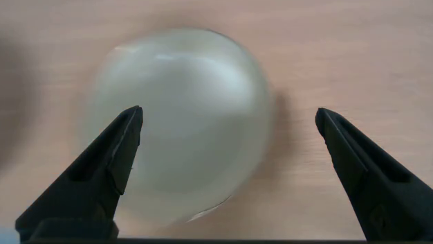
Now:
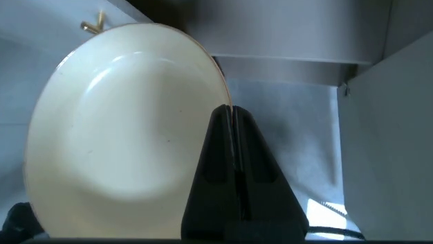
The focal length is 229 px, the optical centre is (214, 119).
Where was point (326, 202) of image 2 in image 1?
out of view
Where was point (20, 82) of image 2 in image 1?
out of view
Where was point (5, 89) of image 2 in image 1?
out of view
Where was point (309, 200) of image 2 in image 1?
out of view
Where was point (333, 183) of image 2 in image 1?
out of view
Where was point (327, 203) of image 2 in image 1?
out of view
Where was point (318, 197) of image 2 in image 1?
out of view
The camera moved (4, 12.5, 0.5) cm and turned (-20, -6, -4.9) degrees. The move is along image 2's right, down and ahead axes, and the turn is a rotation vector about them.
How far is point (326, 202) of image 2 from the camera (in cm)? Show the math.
In image 1: out of view, so can't triangulate
Depth by eye ≈ 81.9 cm
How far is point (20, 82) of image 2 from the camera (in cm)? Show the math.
In image 1: out of view, so can't triangulate
Depth by eye ≈ 57.9 cm
